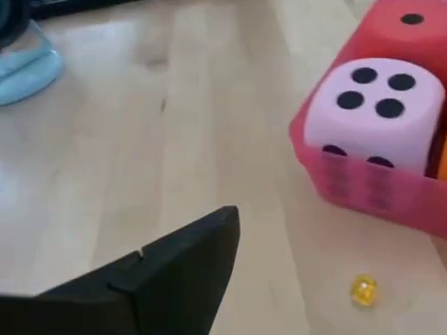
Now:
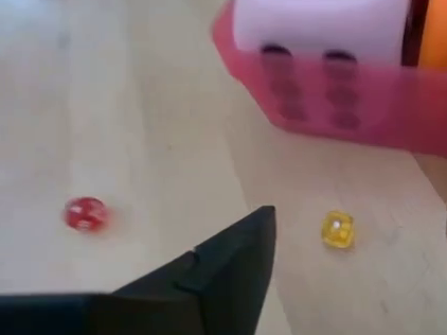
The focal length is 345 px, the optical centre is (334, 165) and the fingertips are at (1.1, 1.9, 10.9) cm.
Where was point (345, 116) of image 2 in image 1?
[380, 199]
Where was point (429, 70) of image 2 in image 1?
[446, 181]
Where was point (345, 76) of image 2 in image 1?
[384, 176]
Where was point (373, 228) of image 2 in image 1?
[393, 293]
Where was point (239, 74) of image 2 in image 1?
[304, 161]
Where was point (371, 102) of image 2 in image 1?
[401, 195]
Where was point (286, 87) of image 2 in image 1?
[338, 175]
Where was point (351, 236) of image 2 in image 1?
[373, 297]
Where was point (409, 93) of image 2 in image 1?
[430, 195]
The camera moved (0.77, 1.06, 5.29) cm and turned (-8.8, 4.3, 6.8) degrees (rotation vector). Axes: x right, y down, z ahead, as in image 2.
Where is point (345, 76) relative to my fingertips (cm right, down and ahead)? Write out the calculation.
Match in image 1: (384, 176)
Lens distortion: small
Corrected for the turn = (384, 176) rotated by (8.8, -4.3, -6.8) degrees = (356, 119)
Parallax in y = 119 - 76 = 43 px
Pixels from centre = 119 - 165 = -46 px
Depth = (focal length × move down - pixels from centre × move ahead) / parallax = (345 × 1.06 - (-46) × 5.29) / 43 = (365.7 - (-243.34)) / 43 = 609.04 / 43 = 14.2 cm
Right of the camera = (x - centre x) × depth / focal length = (345 - 334) × 14.2 / 345 = 0.5 cm
Down from the camera = (y - centre y) × depth / focal length = (76 - 165) × 14.2 / 345 = -3.7 cm
From the fingertips = (right, down, depth) - fingertips = (0.5, -3.7, 14.2) - (1.1, 1.9, 10.9) = (-0.6, -5.6, 3.3) cm
Would the fingertips close on that exact spot? no
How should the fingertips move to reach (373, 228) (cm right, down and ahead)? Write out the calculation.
Match in image 1: (393, 293)
Lens distortion: small
Corrected for the turn = (393, 293) rotated by (8.8, -4.3, -6.8) degrees = (376, 229)
Parallax in x = 376 - 373 = 3 px, too small to triangulate
Estimated depth ≈ 17.4 cm
Right of the camera = (x - centre x) × depth / focal length = (373 - 334) × 17.4 / 345 = 2.0 cm
Down from the camera = (y - centre y) × depth / focal length = (228 - 165) × 17.4 / 345 = 3.2 cm
From the fingertips = (right, down, depth) - fingertips = (2.0, 3.2, 17.4) - (1.1, 1.9, 10.9) = (0.9, 1.3, 6.5) cm
Would the fingertips close on that exact spot? no
